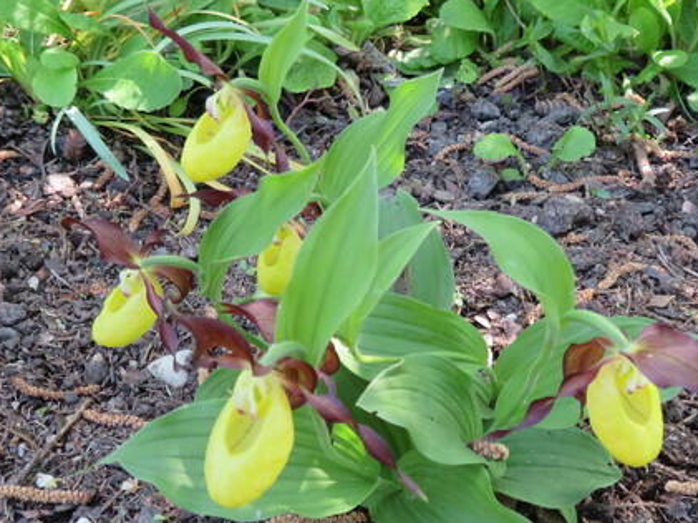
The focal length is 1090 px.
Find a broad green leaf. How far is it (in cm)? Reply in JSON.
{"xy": [290, 493], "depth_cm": 43.0}
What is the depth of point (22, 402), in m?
0.568
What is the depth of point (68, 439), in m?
0.549
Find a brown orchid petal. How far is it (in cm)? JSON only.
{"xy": [678, 361], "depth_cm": 35.4}
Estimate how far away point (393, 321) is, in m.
0.468
